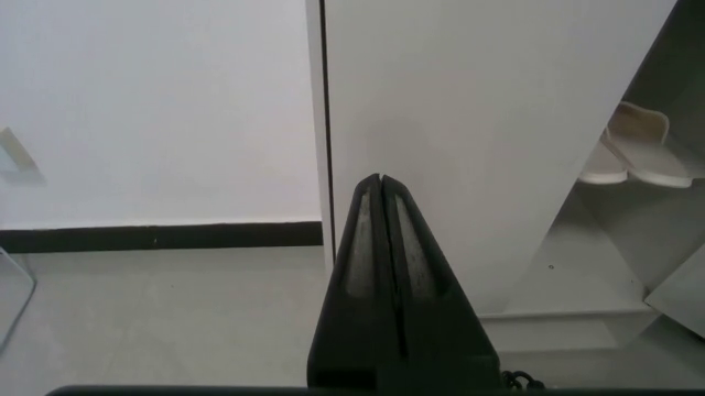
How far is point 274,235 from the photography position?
70.9cm

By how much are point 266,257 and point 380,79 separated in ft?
1.79

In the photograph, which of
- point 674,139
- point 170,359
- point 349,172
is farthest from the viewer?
point 170,359

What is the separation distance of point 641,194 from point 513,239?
0.31m

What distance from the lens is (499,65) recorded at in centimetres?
23.5

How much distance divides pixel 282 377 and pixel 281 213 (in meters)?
0.28

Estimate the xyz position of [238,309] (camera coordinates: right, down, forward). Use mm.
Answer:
(-196, 188, 635)

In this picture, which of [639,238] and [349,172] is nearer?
[349,172]

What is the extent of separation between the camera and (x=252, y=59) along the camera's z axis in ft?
1.60

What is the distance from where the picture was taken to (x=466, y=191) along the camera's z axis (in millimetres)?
311

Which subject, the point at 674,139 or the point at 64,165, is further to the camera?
the point at 64,165

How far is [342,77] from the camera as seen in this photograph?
0.23m

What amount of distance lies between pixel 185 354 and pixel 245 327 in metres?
0.10

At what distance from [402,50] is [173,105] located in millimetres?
424

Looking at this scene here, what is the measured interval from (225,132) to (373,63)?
0.39 meters

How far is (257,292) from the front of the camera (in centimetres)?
66.0

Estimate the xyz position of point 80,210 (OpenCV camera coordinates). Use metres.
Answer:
(-0.494, 0.014, 0.660)

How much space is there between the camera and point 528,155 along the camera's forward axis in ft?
0.95

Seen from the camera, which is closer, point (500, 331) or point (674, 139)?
point (674, 139)

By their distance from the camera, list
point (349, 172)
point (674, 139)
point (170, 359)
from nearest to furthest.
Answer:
point (349, 172) → point (674, 139) → point (170, 359)

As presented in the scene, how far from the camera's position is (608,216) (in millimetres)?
590

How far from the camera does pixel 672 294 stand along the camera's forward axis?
45.8 cm

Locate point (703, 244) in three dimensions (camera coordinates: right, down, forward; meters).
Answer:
(0.416, 0.049, 0.422)
